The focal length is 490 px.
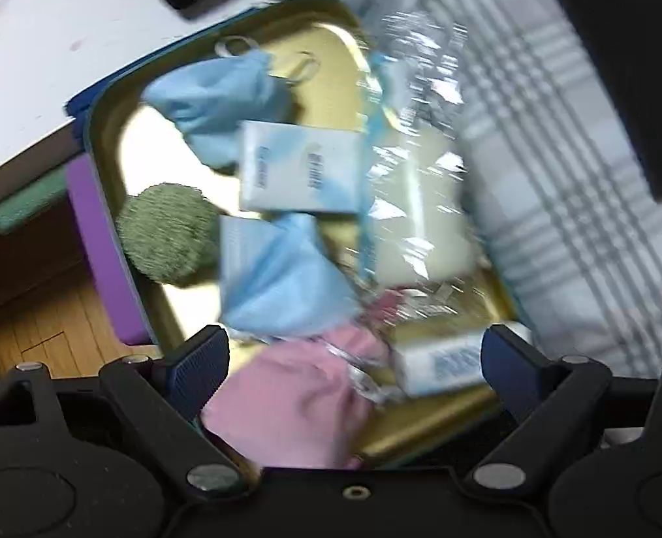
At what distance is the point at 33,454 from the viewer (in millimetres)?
62

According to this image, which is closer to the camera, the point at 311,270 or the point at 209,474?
the point at 209,474

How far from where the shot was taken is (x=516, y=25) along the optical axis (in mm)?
240

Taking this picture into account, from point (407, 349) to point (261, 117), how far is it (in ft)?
0.51

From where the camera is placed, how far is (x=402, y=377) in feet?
0.83

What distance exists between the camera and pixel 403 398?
0.26m

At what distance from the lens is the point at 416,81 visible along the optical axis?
0.28 metres

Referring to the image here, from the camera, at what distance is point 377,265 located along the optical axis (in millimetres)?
254

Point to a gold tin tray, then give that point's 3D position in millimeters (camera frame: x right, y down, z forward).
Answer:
[335, 30], at (2, -165, 310)

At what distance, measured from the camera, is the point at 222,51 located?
0.995ft

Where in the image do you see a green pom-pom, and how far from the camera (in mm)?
(168, 232), 262 mm

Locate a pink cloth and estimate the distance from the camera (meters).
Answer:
(289, 402), 0.246 meters

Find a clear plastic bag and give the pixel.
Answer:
[420, 160]

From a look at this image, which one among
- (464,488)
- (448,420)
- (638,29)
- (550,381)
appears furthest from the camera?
(448,420)

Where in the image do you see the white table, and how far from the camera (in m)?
[8, 69], 0.350 m

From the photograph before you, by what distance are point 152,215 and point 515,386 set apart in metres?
0.22

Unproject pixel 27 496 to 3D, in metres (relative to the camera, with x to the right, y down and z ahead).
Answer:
(-0.043, 0.033, 0.054)

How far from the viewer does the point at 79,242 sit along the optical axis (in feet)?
1.98

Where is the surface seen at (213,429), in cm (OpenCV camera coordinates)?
(-6.7, 9.2, 26.2)

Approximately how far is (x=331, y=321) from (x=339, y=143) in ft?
0.33

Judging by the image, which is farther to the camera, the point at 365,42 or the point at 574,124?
the point at 365,42

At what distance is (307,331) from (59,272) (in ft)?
1.64
